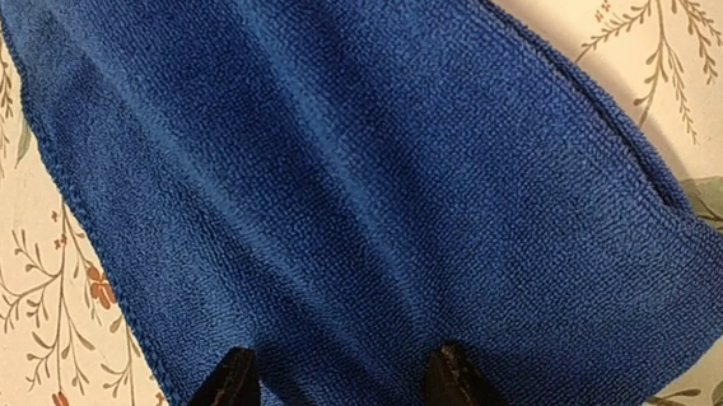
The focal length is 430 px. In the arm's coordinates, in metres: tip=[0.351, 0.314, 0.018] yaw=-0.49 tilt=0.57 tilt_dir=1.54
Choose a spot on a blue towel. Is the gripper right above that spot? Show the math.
Blue towel: at (322, 162)
Going straight down, the gripper lands at: (342, 365)
Error right in the image ≈ -0.003 m
Error up in the image ≈ 0.048 m
Image right, in the arm's axes = (cos(yaw), sin(yaw)) = (cos(-0.49), sin(-0.49)) = (0.882, -0.471)
Image up, in the arm's axes = (-sin(yaw), cos(yaw)) = (0.471, 0.882)
Move = error right * image right + error up * image up = -0.003 * (0.882, -0.471) + 0.048 * (0.471, 0.882) = (0.020, 0.044) m
Goal = tip + move = (0.351, 0.314) + (0.020, 0.044) = (0.371, 0.358) m
Length of the move = sqrt(0.020^2 + 0.044^2) = 0.048 m
Lined up (within 0.02 m)? 0.048 >= 0.02, so no
